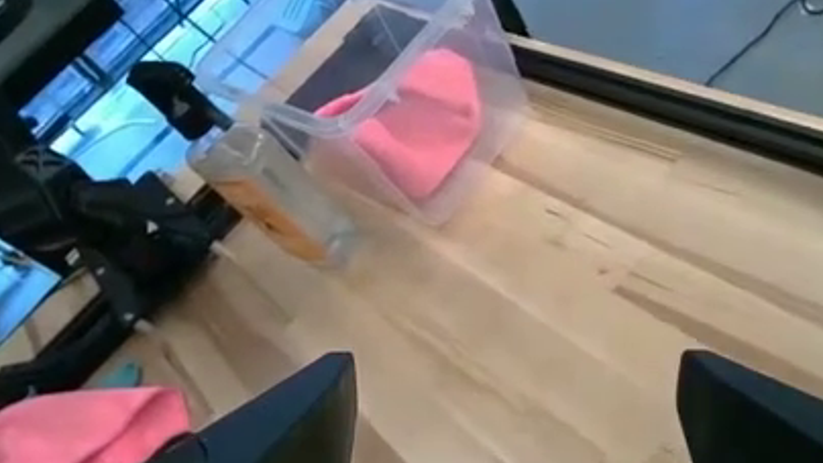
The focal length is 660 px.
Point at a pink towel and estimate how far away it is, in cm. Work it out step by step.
Pixel: (418, 135)
Endpoints: (384, 172), (474, 72)
Span in the image = sqrt((474 - 384)^2 + (172 - 72)^2) = 135 px
Real span: about 10.6 cm
Distance = focal length * real span / span in the image = 660 * 10.6 / 135 = 51.8 cm
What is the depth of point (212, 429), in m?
0.07
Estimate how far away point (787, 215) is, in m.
0.43
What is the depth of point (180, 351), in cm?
62.7
